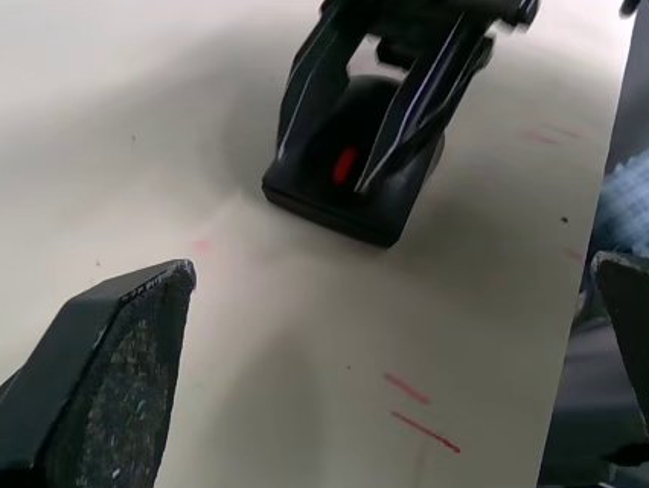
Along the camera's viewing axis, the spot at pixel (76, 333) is 70 millimeters out.
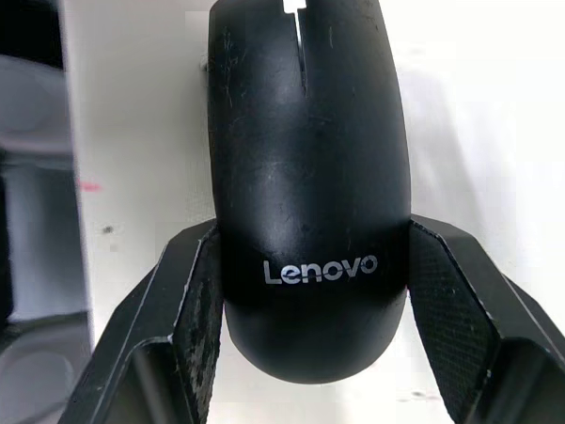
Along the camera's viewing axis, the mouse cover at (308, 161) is 83 millimeters out.
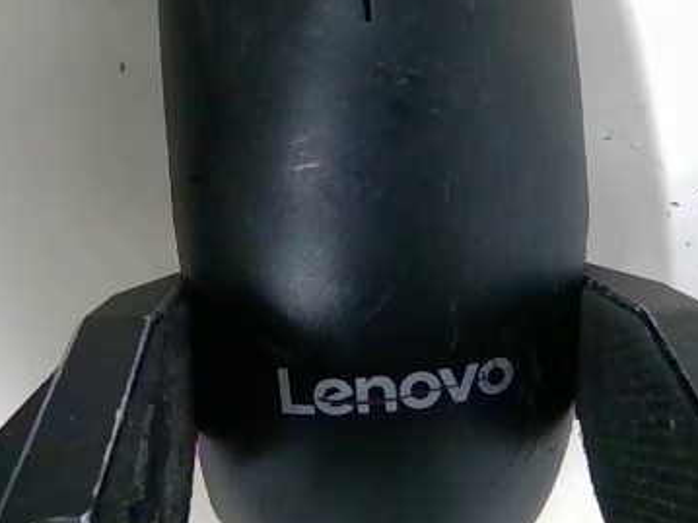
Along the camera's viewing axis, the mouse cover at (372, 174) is 82 millimeters out.
